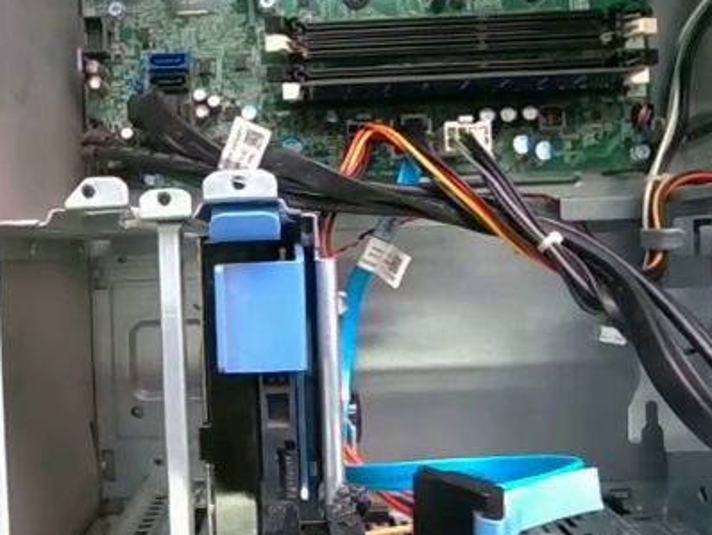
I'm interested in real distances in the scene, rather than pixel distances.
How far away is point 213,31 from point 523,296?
0.598 ft

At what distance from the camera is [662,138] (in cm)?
31.0

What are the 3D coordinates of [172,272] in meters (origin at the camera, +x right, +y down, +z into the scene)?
(-0.045, 0.001, 0.168)

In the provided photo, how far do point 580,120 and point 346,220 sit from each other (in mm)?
118

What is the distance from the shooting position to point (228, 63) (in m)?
0.302

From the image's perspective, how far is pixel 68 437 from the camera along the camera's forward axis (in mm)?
265

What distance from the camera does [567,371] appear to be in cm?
33.6

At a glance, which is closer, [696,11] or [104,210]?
[104,210]

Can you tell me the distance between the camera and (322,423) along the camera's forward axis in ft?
0.589

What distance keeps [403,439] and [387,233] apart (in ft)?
0.357

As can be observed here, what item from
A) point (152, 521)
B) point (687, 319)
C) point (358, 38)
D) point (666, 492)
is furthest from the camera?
point (666, 492)

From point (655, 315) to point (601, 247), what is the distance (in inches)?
1.35

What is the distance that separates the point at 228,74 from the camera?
0.302 meters

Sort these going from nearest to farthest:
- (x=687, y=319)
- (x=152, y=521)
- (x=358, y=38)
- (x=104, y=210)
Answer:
(x=104, y=210)
(x=687, y=319)
(x=152, y=521)
(x=358, y=38)

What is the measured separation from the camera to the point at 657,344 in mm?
225

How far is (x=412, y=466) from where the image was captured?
21.4 cm

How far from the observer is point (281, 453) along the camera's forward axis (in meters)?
0.174

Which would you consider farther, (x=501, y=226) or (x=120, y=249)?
(x=120, y=249)

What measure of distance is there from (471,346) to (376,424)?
56 mm

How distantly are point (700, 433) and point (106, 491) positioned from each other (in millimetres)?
238

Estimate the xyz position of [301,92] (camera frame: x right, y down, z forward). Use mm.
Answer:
(-23, -71, 286)

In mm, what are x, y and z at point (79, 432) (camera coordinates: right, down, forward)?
(-113, 68, 279)
